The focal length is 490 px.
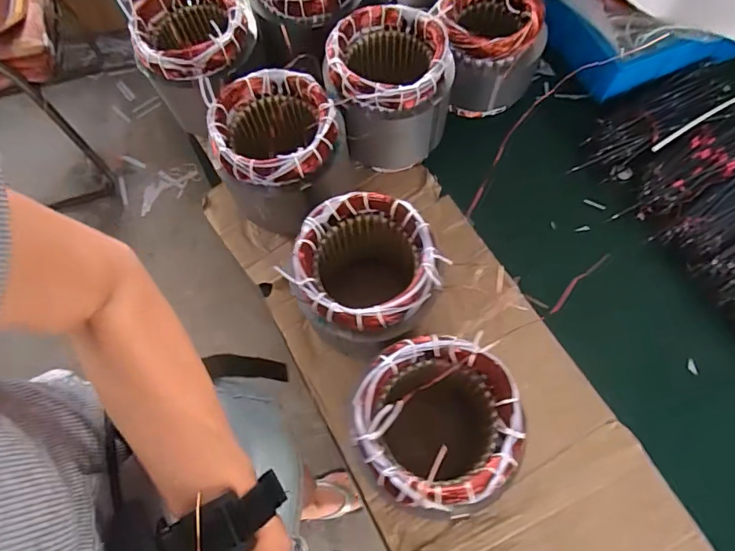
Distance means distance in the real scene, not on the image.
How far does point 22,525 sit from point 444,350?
332mm

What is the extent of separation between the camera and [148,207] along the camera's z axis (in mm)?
1463

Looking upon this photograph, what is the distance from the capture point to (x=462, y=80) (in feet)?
2.129

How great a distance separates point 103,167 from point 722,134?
4.661 ft

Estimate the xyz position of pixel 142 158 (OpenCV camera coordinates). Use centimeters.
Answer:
(-70.7, -36.9, 151.5)

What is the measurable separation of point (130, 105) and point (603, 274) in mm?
1568

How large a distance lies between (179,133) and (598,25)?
1.261 m

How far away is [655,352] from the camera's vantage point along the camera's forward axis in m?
0.576

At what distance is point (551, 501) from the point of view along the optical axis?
1.734ft

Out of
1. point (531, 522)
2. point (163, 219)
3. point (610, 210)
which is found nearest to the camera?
point (531, 522)

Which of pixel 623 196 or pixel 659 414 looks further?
pixel 623 196

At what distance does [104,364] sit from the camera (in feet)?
0.977

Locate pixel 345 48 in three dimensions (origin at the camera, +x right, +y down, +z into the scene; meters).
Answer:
(-0.027, -0.278, 0.588)

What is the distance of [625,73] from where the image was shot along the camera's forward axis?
0.643 meters

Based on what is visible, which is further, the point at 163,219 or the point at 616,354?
the point at 163,219

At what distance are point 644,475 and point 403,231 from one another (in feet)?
1.215

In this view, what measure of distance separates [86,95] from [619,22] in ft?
5.186

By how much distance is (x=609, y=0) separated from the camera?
67.2 centimetres

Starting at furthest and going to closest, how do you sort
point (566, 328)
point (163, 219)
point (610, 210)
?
point (163, 219) > point (610, 210) > point (566, 328)

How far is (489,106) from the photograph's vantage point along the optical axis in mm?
675

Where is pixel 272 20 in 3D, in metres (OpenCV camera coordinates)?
(-0.122, -0.326, 0.613)

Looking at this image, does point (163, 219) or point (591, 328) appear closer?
point (591, 328)

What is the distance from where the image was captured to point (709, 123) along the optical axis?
0.643 metres
